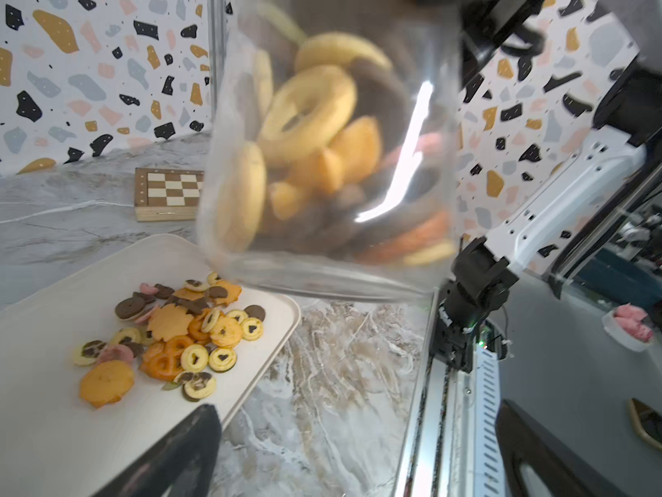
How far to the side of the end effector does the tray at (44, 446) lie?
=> Roughly 26.9 cm left for the tray at (44, 446).
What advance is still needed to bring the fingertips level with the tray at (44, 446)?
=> Approximately 8.2 cm.
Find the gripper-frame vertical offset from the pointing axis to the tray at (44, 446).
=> 15.2 cm down in the wrist view.
